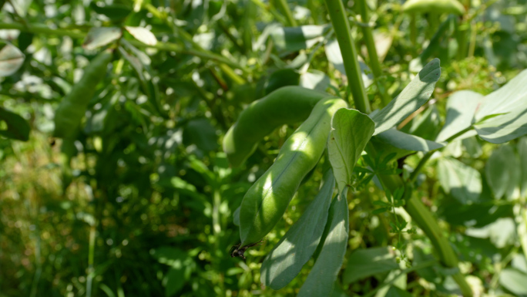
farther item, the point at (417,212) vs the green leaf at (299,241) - The point at (417,212).
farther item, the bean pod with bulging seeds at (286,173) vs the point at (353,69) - The point at (353,69).
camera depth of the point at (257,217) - 33 cm.
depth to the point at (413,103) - 33 cm.
